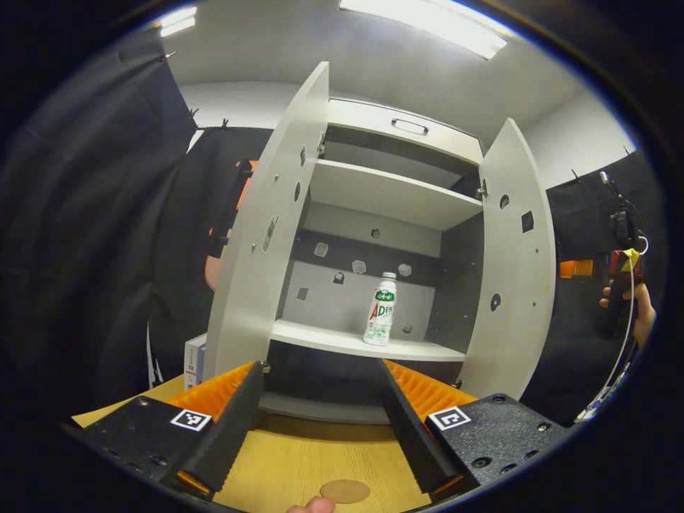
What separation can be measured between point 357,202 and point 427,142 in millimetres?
308

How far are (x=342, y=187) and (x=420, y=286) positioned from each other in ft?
1.451

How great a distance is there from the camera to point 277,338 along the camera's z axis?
422mm

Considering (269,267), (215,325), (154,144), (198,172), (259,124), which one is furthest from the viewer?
(259,124)

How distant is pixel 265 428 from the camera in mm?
416

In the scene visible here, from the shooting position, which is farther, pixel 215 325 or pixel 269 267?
pixel 269 267

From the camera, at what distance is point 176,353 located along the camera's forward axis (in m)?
0.759

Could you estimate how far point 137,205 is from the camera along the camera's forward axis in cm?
58.5

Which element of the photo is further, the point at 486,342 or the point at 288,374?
the point at 288,374

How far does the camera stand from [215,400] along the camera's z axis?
80mm

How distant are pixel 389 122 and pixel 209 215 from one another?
865 mm

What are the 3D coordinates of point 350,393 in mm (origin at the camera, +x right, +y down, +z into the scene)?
(37, 459, 562)

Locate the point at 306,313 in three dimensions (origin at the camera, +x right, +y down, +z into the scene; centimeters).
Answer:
(-11.3, 20.9, 70.1)

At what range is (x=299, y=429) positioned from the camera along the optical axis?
44.7 centimetres

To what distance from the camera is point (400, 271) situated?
0.743 metres

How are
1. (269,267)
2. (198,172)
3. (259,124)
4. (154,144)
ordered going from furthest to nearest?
(259,124) → (198,172) → (154,144) → (269,267)

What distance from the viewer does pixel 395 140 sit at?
0.566 metres

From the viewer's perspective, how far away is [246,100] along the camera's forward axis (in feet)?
4.469

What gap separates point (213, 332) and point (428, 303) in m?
0.704

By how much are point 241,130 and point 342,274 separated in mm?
1049

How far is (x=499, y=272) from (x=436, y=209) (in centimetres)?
28.2

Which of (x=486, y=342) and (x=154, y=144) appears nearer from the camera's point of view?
(x=486, y=342)

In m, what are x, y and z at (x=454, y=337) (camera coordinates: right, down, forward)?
(0.322, 0.253, 0.547)
